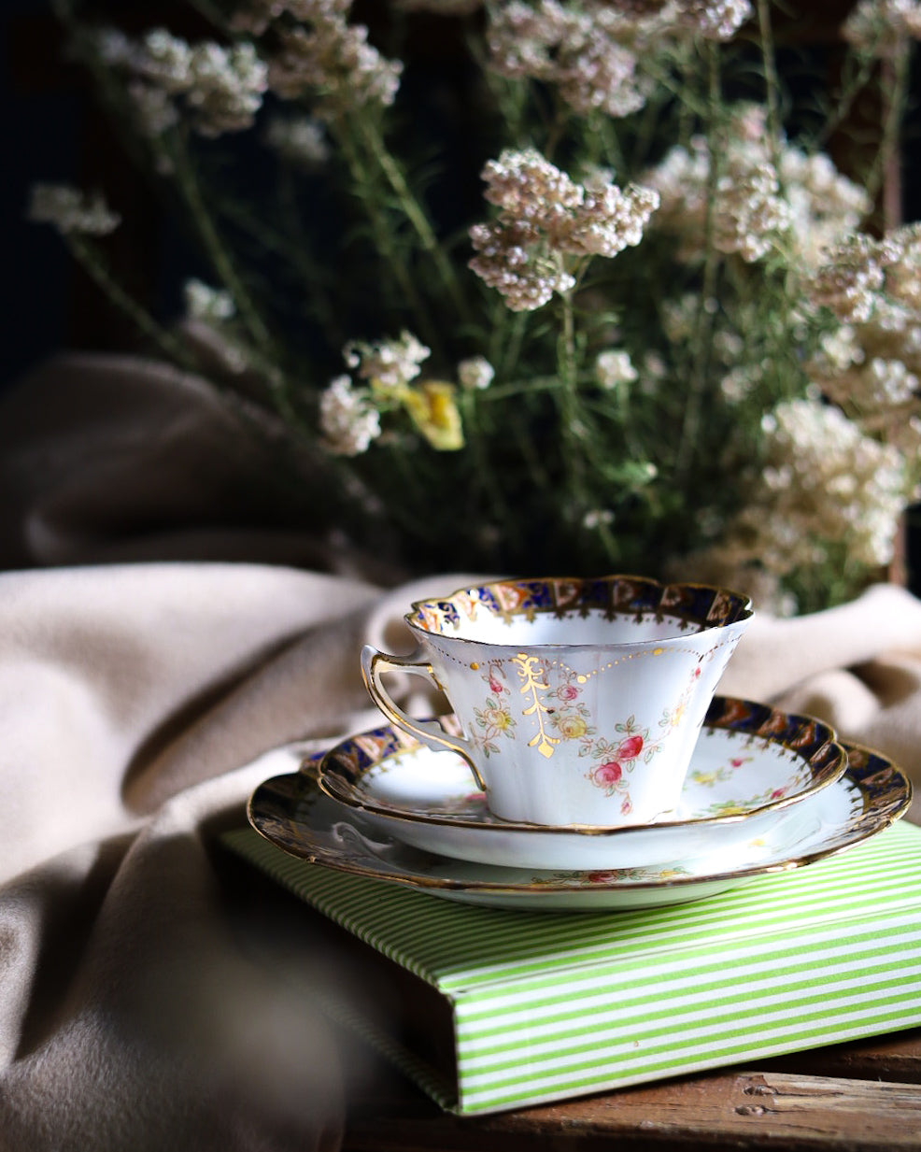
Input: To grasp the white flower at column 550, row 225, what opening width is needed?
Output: 0.055 m.
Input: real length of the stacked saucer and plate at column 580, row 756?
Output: 0.161 m.
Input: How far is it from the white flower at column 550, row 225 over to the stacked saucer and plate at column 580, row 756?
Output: 0.153 m.
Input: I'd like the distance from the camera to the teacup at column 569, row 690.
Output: 0.484 m.
